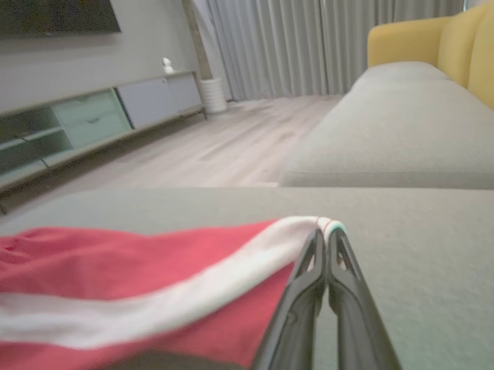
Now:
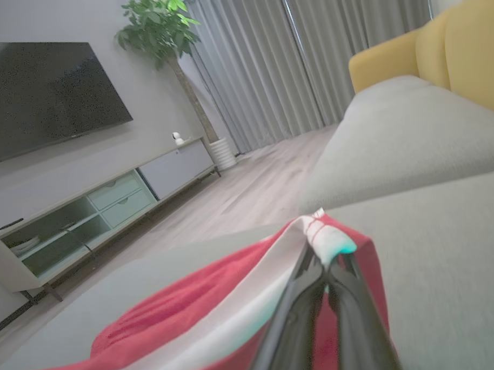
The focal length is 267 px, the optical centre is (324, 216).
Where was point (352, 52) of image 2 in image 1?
[375, 22]
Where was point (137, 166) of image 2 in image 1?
[115, 85]
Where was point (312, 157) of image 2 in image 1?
[307, 123]
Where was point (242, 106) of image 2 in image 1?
[246, 49]
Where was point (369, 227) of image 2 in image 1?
[362, 223]
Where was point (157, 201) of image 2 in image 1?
[132, 129]
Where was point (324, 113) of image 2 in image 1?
[331, 79]
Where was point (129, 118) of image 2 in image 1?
[117, 29]
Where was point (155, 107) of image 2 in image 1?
[149, 25]
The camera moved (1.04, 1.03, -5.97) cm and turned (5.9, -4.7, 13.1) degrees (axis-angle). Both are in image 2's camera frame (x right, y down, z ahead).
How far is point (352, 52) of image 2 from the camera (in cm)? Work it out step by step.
In image 1: (375, 22)
Lens distortion: small
Without the rotation = (375, 22) rotated by (-5.9, 4.7, -13.1) degrees = (354, 51)
Disparity in x = 354 - 352 = 2 px, too small to triangulate
Depth ~ 317.6 cm
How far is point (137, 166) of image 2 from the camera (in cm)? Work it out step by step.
In image 1: (115, 85)
Lens distortion: too large to triangulate
Depth ~ 215.0 cm
